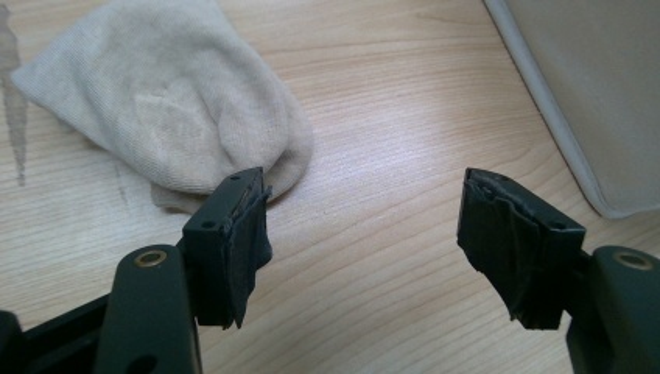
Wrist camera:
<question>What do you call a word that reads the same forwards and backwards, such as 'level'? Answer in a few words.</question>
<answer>A palindrome</answer>
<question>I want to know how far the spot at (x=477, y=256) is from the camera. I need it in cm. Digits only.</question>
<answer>9.1</answer>
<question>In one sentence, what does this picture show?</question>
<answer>A black two-fingered gripper is above a light wood-grain surface with a crumpled beige knitted item at the upper left and part of a flat-looking beige-grey object with a grey edge at the upper right.</answer>
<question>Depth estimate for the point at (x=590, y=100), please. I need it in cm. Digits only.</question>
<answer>17.1</answer>
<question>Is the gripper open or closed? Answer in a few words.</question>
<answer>It is open.</answer>
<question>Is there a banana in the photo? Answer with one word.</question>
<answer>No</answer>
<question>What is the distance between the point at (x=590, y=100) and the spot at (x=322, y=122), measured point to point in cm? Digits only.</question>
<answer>13.7</answer>
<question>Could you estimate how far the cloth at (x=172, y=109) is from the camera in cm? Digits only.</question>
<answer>13.2</answer>
